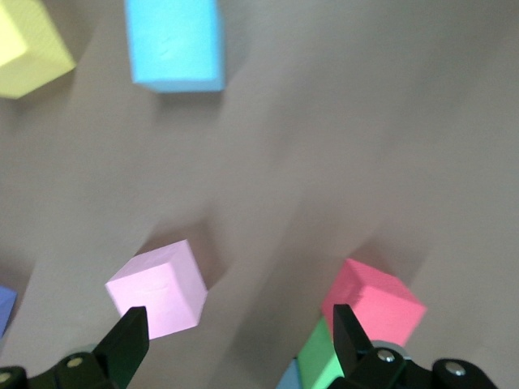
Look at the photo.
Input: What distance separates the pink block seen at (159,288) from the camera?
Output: The pink block seen at (159,288) sits about 261 mm away.
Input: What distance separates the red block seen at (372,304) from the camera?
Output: The red block seen at (372,304) sits about 261 mm away.
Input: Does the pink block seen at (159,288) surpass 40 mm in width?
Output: yes
